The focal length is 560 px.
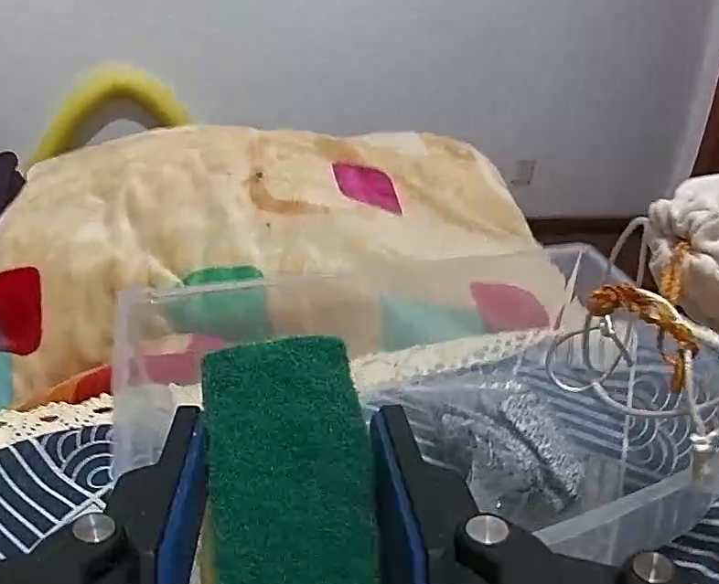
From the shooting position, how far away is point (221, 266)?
552mm

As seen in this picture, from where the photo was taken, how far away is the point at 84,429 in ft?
0.829

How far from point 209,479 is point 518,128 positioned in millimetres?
1821

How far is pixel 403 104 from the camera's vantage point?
5.137ft

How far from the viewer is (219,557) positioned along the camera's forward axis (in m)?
0.093

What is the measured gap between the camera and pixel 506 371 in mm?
321

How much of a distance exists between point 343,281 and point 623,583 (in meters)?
0.209

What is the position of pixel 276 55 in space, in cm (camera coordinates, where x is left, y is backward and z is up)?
(20.4, -135.8, 61.5)

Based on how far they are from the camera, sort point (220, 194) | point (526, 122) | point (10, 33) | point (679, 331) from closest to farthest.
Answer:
1. point (679, 331)
2. point (220, 194)
3. point (10, 33)
4. point (526, 122)

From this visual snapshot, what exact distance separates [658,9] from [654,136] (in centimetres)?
52.3

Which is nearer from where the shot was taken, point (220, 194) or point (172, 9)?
point (220, 194)

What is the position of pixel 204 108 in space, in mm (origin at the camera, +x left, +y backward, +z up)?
(397, -1374, 482)

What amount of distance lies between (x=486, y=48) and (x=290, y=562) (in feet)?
5.540

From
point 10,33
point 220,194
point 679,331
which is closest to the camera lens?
point 679,331

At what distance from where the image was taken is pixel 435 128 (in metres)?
1.645

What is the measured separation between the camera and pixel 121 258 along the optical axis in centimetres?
53.2

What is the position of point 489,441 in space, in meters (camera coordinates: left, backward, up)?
(-0.057, -0.234, -0.064)

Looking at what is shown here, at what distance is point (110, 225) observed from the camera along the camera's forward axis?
21.98 inches

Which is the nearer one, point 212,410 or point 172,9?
point 212,410

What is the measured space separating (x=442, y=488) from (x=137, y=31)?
1403 millimetres

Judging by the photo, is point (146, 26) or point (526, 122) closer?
point (146, 26)

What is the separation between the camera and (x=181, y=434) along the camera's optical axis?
0.102 m

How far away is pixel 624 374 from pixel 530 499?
143 millimetres
